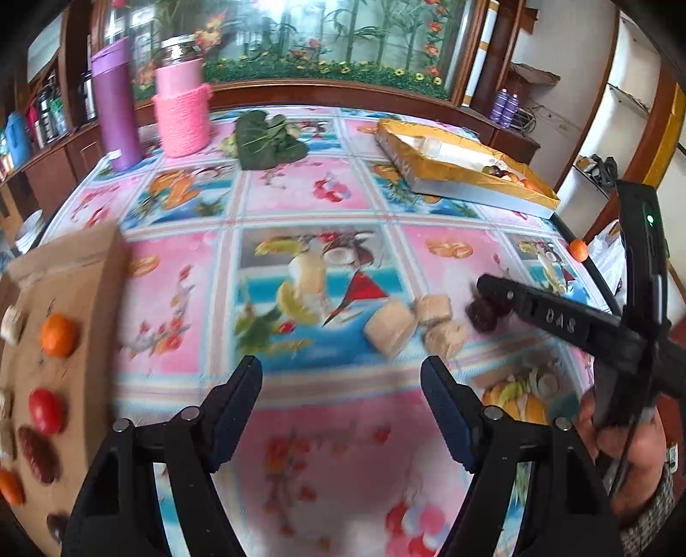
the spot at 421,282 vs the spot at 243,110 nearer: spot at 421,282
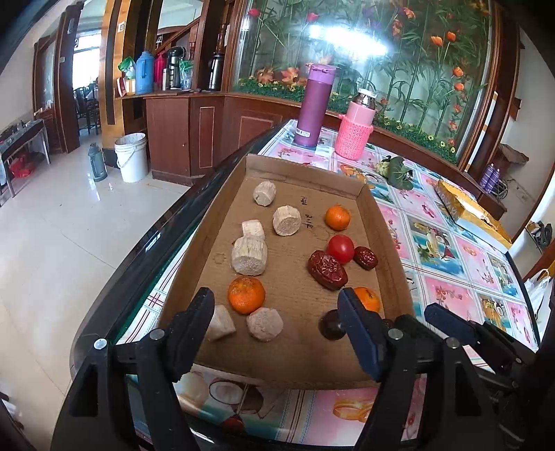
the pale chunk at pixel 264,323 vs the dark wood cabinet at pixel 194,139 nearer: pale chunk
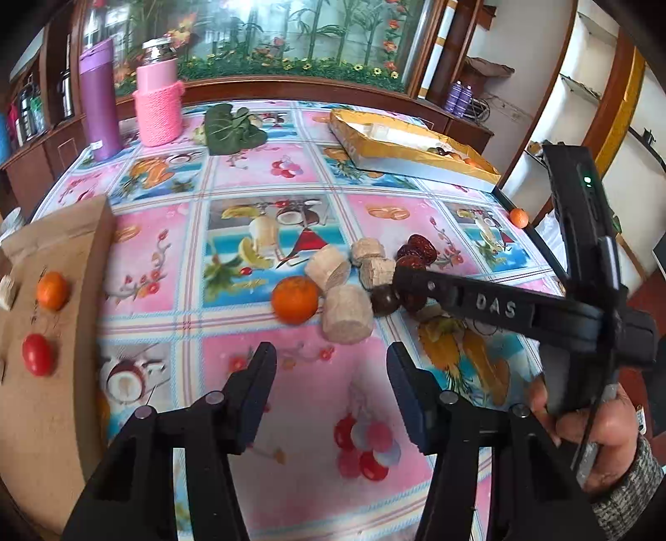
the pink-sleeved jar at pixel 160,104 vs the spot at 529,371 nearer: spot at 529,371
